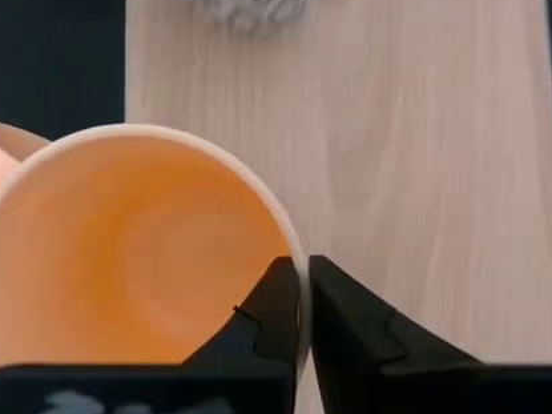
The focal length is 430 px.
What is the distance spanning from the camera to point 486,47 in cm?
18.8

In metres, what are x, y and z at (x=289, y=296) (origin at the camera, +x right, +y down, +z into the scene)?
(0.002, 0.017, 0.082)

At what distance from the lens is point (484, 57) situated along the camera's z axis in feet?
0.615

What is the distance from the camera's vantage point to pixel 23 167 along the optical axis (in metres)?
0.095

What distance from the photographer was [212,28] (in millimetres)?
187

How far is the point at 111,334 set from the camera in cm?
12.9

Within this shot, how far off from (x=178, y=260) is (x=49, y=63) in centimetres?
11.9

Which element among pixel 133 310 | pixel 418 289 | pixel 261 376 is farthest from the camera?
pixel 418 289

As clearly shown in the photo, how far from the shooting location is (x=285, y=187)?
186 millimetres

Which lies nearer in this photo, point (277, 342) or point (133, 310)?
point (277, 342)

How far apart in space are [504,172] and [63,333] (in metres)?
0.176

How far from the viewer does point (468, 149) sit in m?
0.186

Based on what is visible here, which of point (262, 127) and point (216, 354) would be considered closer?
point (216, 354)

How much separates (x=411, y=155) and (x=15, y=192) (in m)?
0.148

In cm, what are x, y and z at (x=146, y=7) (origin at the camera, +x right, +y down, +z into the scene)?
(-5.6, -8.7, 18.6)

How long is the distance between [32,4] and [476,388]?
230 millimetres

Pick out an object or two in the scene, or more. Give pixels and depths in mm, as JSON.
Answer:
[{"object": "orange-yellow mug", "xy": [127, 254], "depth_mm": 137}]

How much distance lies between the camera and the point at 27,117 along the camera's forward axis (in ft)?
0.620
